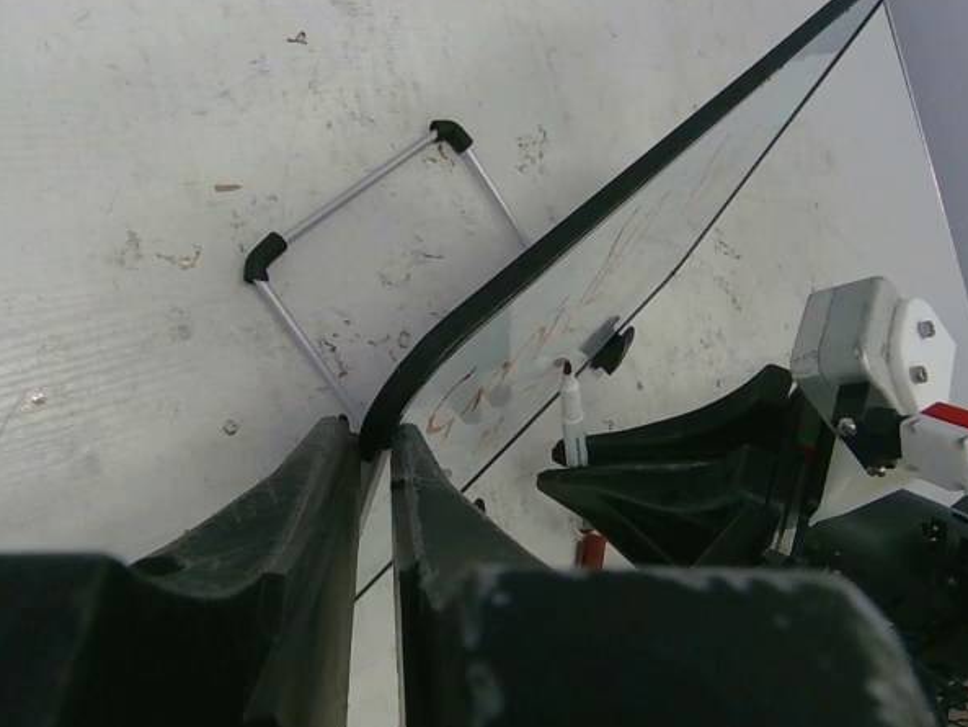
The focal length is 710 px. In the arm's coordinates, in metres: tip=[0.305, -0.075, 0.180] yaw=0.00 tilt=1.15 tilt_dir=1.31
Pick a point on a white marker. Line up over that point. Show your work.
White marker: pixel (570, 396)
Spot straight below the gripper: (179, 463)
Error right in the image ≈ 0.167 m
Error up in the image ≈ 0.035 m
Image right, in the arm's axes = (cos(yaw), sin(yaw)) = (cos(0.00), sin(0.00)) = (1.000, 0.000)
Image up, in the arm's axes = (-sin(yaw), cos(yaw)) = (0.000, 1.000)
Move = error right · image right + error up · image up = 0.167 · (1.000, 0.000) + 0.035 · (0.000, 1.000) = (0.167, 0.035) m
New position = tip + move = (0.305, -0.075) + (0.167, 0.035) = (0.472, -0.040) m
Distance to move = √(0.167² + 0.035²) = 0.171 m
Already lined up (within 0.02 m)? 0.171 ≥ 0.02, so no
